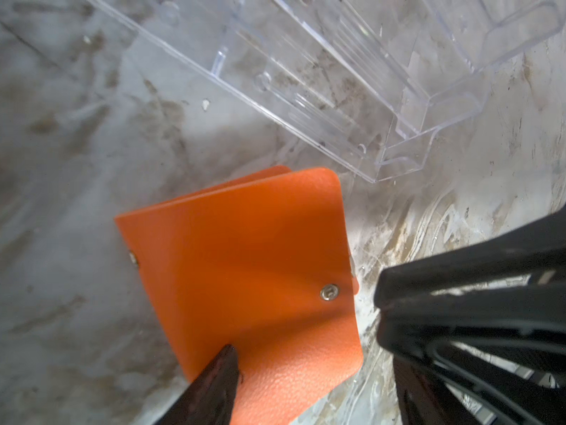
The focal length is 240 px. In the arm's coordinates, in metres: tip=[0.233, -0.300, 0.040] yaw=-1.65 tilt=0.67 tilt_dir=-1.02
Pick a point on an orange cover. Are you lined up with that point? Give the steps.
Orange cover: at (240, 250)
Where the gripper would land, going straight down: (301, 350)
Offset right in the image: about -0.024 m
Offset up in the image: about 0.043 m
Image right, in the arm's axes = (cos(yaw), sin(yaw)) = (cos(-1.65), sin(-1.65)) = (-0.079, -0.997)
Image up, in the arm's axes = (-sin(yaw), cos(yaw)) = (0.997, -0.079)
Move = offset right * image right + offset up * image up = -0.024 * (-0.079, -0.997) + 0.043 * (0.997, -0.079) = (0.045, 0.021) m
Goal = tip + move = (0.233, -0.300) + (0.045, 0.021) = (0.278, -0.279) m
Length of the move = sqrt(0.045^2 + 0.021^2) = 0.050 m
Lined up (within 0.02 m)? 0.050 >= 0.02, so no
